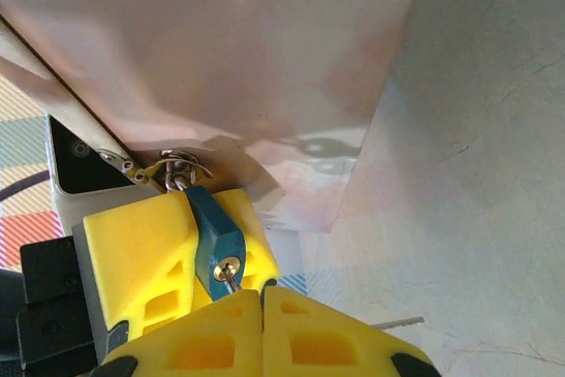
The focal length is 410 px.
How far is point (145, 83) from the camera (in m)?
0.084
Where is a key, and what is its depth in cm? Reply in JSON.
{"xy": [234, 280], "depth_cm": 10.9}
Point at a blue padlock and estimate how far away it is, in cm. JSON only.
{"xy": [211, 236], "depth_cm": 10.3}
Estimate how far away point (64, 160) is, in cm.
17.7
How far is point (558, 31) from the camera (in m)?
0.117
